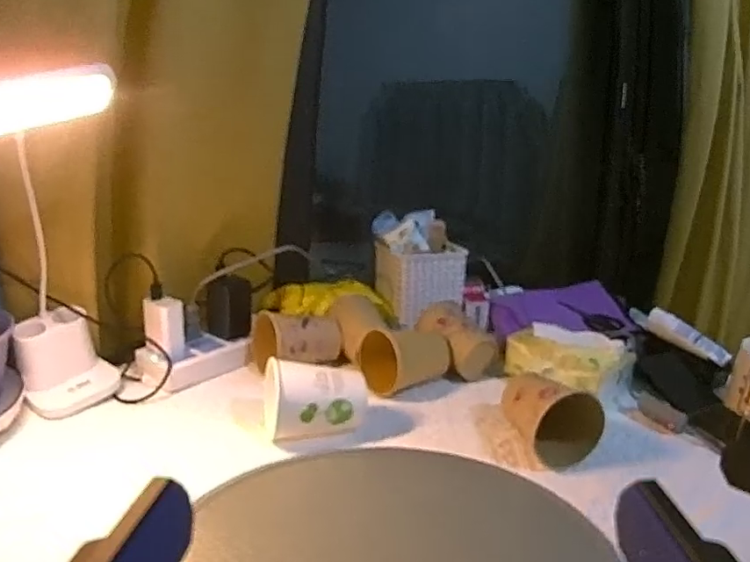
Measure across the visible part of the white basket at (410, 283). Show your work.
Actual size ≈ 11.7 cm
Opposite edges: (375, 284), (463, 287)
Size in pixels = √((463 − 375)² + (287 − 284)²) = 88 px
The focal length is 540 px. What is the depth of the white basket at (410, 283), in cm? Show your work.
Distance from the camera = focal length × actual size / size in pixels = 540 × 11.7 / 88 = 71.8 cm
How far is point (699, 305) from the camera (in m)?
1.114
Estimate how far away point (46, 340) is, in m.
0.459
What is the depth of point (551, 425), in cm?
48.9
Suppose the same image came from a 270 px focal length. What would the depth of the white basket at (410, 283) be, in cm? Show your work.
Distance from the camera = focal length × actual size / size in pixels = 270 × 11.7 / 88 = 35.9 cm
